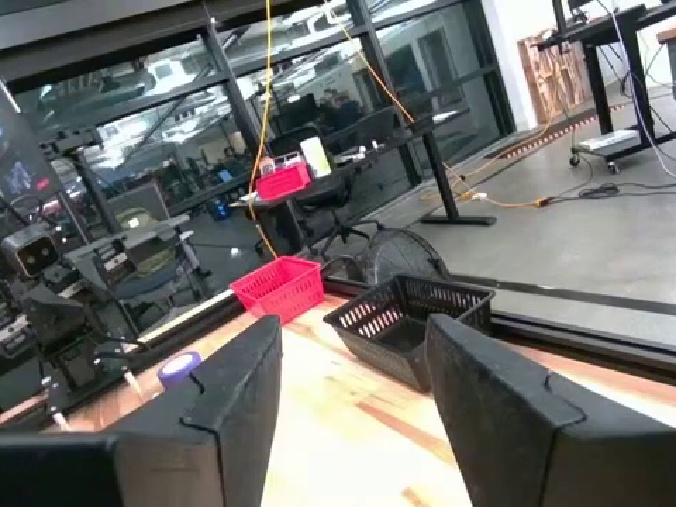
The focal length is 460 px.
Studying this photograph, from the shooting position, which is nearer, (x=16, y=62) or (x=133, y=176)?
(x=16, y=62)

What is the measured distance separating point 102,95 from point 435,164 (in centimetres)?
270.8

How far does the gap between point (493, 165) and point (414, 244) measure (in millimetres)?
3082

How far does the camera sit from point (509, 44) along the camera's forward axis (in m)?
5.32

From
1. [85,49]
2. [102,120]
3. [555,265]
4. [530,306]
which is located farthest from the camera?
[102,120]

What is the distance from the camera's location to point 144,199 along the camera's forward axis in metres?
3.37

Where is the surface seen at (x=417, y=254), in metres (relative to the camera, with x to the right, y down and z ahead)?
(0.349, 0.003, 2.033)

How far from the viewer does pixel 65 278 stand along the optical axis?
1.804ft

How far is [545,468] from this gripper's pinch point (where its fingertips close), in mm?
53

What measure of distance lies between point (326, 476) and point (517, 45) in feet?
19.51

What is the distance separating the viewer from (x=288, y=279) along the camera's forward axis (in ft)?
2.62

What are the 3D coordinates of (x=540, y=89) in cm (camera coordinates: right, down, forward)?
(237.3, -193.3, 544.7)

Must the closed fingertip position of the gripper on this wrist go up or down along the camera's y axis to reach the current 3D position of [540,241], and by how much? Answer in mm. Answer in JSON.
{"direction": "up", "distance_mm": 88}

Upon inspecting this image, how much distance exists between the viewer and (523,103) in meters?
5.57

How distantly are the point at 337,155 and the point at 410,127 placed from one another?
557mm

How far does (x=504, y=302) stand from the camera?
223.2 cm

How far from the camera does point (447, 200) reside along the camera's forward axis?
3549 mm

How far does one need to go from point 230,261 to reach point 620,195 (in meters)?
2.94

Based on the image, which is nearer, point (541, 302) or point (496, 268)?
point (541, 302)

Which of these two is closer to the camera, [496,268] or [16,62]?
[496,268]

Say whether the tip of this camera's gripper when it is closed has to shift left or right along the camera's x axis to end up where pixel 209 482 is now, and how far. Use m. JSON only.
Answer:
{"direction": "left", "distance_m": 0.021}

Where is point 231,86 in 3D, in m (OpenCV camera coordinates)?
(-0.939, -1.469, 3.953)

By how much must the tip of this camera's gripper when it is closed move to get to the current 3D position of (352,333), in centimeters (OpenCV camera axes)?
(0.9, 6.2, 35.5)

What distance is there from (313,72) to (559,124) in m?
2.85

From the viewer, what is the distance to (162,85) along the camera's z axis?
377.0cm

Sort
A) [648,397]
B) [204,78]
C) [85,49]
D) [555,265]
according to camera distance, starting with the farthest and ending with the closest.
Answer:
[204,78]
[85,49]
[555,265]
[648,397]

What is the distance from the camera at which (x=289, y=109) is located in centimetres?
444.3
